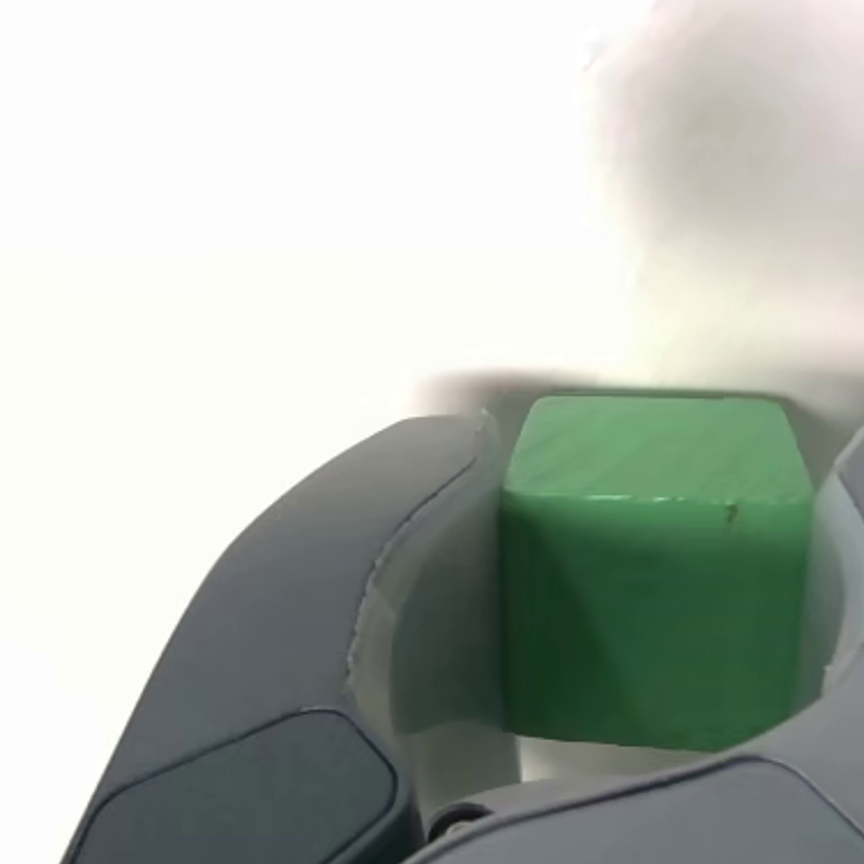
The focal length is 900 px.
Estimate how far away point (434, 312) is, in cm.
15.7
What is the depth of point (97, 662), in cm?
20.7
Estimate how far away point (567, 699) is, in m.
0.123
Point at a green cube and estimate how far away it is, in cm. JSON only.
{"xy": [657, 514], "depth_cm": 11.1}
